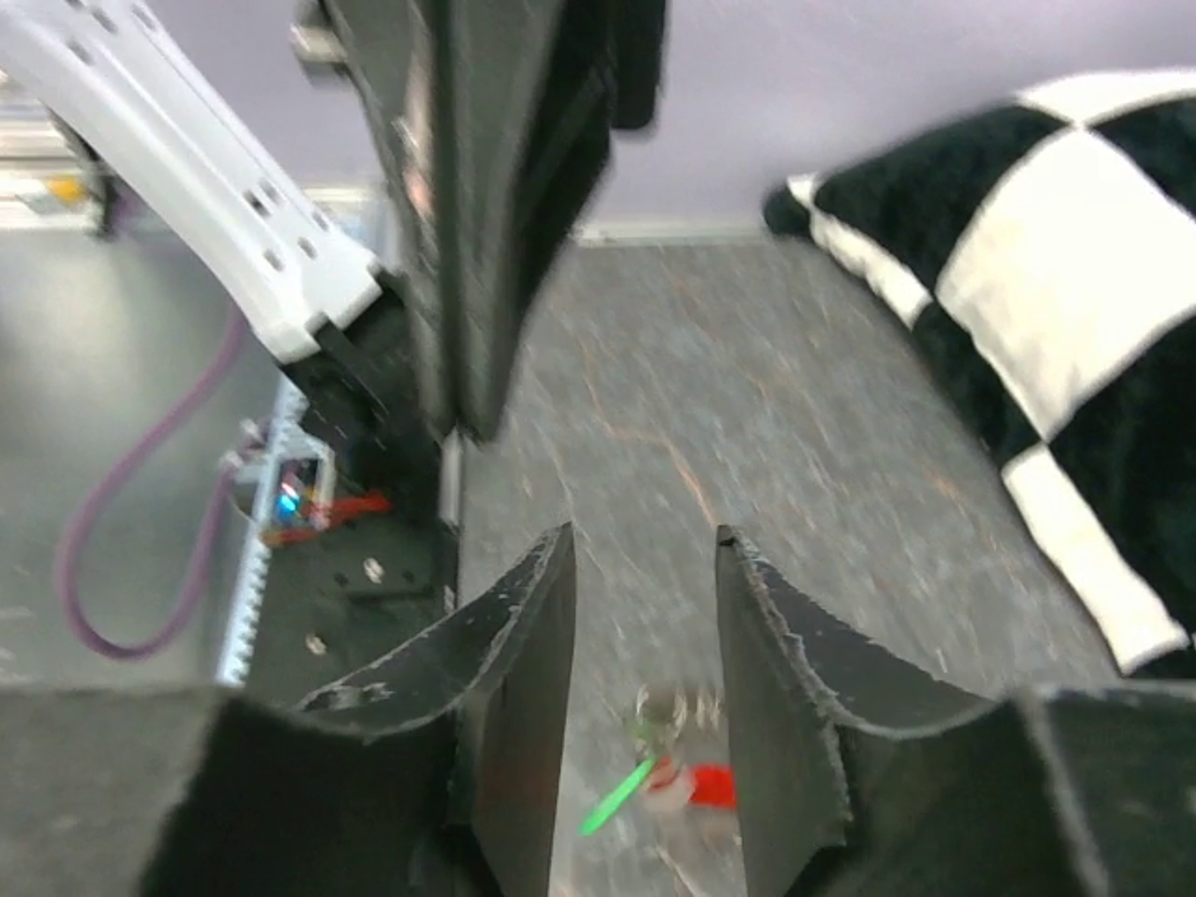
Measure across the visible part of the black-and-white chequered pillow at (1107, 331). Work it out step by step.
Real size ≈ 38.7 cm
Opposite edges: (1107, 73), (1107, 640)
Size in the image = 640 - 73 = 567 px
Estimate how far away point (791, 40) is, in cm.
65.4
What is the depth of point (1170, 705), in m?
0.033
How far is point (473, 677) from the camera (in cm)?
8.0
